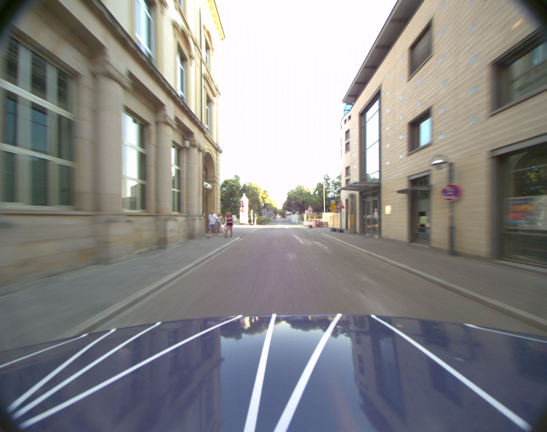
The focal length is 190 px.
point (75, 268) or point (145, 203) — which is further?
point (145, 203)

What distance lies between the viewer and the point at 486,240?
19.1 ft

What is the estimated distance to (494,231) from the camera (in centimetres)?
563

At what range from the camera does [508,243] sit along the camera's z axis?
219 inches

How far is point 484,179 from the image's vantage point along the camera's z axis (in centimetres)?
585

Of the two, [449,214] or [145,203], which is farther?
[145,203]

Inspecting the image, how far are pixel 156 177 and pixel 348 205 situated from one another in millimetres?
14128

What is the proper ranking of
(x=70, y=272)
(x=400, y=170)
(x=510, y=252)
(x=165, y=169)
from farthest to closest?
(x=400, y=170), (x=165, y=169), (x=510, y=252), (x=70, y=272)

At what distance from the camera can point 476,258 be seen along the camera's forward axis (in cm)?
606

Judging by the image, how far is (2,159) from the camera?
13.0 feet

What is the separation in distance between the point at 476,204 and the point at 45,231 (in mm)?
11896

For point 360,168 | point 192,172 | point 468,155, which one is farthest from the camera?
point 360,168

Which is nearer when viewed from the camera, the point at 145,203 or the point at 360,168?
the point at 145,203

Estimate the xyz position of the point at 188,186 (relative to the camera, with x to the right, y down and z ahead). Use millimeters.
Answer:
(-4999, -1854, 11206)

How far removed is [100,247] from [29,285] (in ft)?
5.06

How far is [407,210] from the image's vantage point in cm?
934

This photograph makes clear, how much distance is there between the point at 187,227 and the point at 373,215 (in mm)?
12106

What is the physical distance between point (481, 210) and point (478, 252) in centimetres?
130

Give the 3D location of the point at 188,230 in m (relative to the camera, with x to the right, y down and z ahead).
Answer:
(-4.98, 0.71, 11.16)

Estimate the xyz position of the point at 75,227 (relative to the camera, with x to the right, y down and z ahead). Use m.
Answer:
(-5.31, 0.26, 5.13)

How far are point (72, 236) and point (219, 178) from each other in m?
12.2

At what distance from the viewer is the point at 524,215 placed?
5127 millimetres

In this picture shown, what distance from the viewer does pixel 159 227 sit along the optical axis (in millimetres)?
8319
